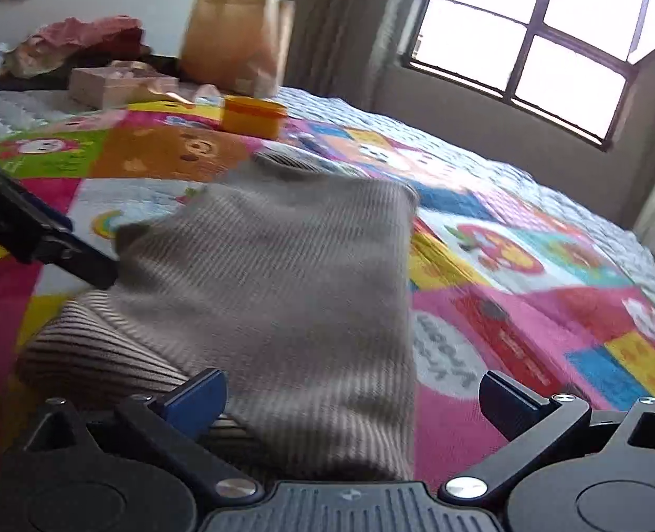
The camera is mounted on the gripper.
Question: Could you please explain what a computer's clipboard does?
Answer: It temporarily holds copied or cut data so that it can be pasted elsewhere.

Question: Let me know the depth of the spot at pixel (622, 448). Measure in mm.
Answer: Approximately 56 millimetres

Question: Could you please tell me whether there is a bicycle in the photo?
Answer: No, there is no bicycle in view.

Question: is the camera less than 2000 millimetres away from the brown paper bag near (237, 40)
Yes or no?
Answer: Yes

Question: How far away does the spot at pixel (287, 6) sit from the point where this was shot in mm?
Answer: Approximately 1047 millimetres

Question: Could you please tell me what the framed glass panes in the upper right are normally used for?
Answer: Letting in daylight

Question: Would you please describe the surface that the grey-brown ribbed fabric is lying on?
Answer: It is lying on a colourful patchwork-style cover with cartoon pictures on it.

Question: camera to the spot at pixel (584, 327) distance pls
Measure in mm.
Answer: Approximately 347 millimetres

